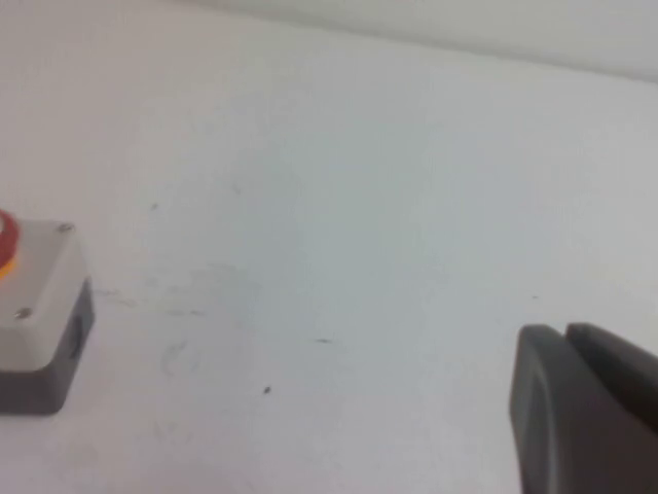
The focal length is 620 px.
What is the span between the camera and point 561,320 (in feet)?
1.27

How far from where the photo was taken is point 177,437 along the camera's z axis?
0.31m

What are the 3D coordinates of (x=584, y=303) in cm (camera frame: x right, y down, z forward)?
(16.9, 3.2, 40.1)

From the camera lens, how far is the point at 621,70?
2.221 ft

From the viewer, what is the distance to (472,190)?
488 mm

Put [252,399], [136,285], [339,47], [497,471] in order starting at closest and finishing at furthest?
1. [497,471]
2. [252,399]
3. [136,285]
4. [339,47]

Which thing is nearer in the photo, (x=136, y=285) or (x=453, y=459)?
(x=453, y=459)

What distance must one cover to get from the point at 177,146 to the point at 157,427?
26.4cm

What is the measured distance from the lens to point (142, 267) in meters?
0.40

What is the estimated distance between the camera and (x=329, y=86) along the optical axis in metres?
0.61

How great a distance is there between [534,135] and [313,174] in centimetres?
21.5

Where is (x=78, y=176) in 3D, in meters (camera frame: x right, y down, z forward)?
(-0.180, -0.058, 0.466)

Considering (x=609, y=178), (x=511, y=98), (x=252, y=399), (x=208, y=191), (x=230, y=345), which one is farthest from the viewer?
(x=511, y=98)

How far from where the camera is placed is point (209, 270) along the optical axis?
1.312ft

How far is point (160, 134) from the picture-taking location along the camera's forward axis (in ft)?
1.70

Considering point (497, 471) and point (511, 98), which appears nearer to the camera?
point (497, 471)

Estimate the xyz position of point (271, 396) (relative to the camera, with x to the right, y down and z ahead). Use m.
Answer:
(-0.026, 0.076, 0.329)

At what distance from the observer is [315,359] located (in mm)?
350

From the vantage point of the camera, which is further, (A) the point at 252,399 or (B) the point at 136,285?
(B) the point at 136,285

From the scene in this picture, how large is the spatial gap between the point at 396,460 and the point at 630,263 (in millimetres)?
238

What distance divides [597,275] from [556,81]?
30.4 cm

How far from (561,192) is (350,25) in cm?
34.5

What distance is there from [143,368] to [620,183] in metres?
0.40
